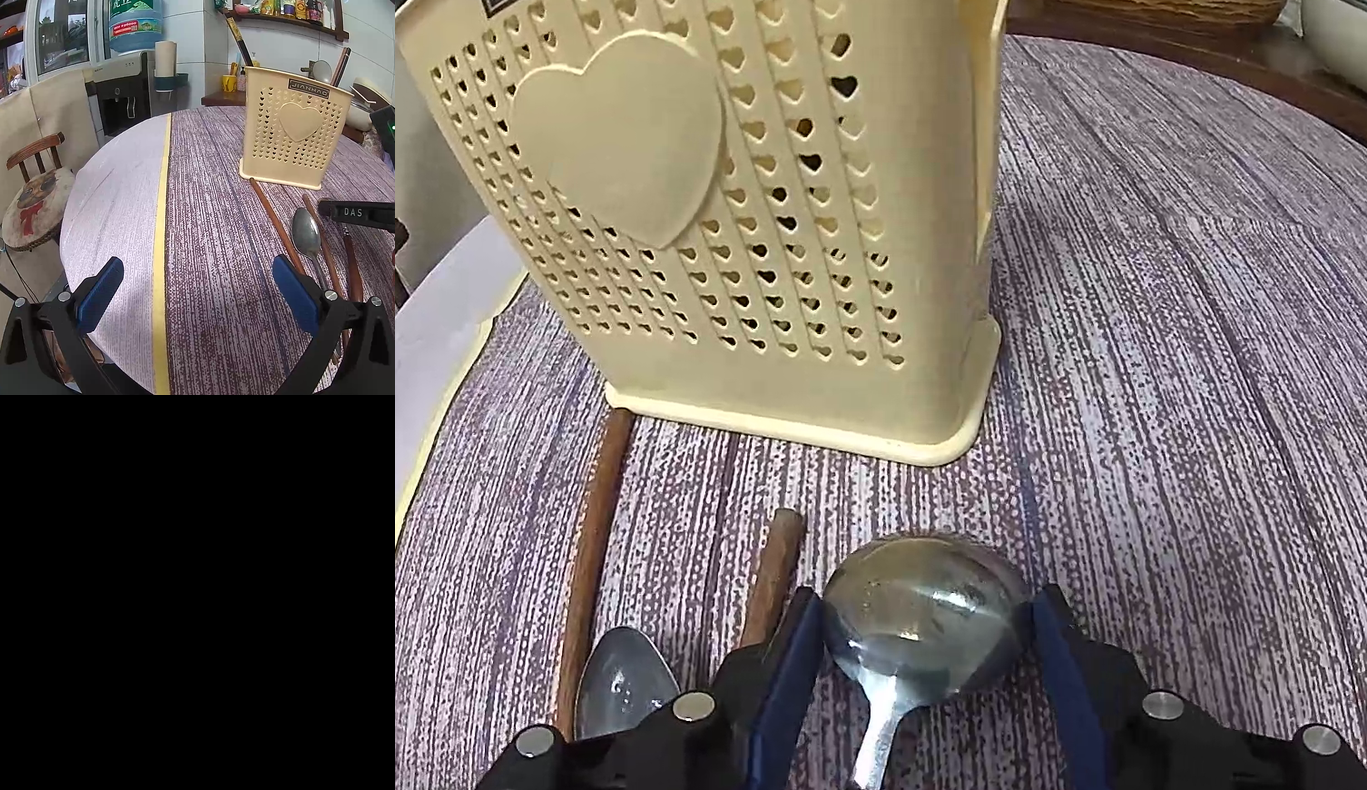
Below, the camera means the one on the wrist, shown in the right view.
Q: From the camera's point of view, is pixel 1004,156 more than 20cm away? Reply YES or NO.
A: YES
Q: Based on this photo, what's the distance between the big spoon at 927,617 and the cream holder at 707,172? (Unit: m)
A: It's about 0.099m.
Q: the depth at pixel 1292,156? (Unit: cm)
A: Maybe 26.7cm.
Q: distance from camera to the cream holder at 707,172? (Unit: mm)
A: I'd estimate 96mm.
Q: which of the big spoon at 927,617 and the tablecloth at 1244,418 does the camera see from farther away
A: The tablecloth lies farther out.
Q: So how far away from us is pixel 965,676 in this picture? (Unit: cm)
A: It's 10.6cm away.
